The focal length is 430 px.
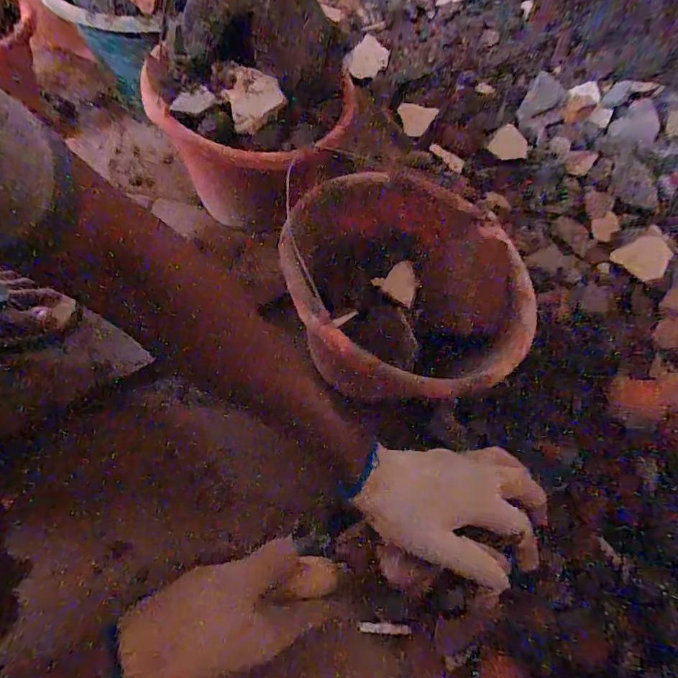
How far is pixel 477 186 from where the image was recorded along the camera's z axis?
25.45 inches

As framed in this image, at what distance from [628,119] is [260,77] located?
0.602 metres

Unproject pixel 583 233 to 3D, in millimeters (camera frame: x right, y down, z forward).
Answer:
(312, -134, 584)

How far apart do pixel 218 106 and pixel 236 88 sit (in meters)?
0.024

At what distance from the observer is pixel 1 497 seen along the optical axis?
0.414 m

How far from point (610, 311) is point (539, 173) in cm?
25.4

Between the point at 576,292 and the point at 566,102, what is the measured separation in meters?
0.365

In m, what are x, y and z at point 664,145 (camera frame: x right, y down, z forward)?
(0.489, -0.289, 0.699)

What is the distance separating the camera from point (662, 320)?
50.7 cm

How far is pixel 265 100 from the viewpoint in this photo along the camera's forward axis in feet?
1.481

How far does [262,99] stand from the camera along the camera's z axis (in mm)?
449

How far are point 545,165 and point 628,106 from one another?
0.675 ft

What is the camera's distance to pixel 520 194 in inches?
24.52

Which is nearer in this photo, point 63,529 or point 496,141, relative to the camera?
point 63,529

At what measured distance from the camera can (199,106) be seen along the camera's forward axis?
1.500ft

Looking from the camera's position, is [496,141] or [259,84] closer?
[259,84]

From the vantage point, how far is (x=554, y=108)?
0.710 m

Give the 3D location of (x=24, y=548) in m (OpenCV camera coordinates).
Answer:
(-0.311, 0.207, 0.398)

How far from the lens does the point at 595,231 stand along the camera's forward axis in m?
0.592

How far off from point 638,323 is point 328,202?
370 mm
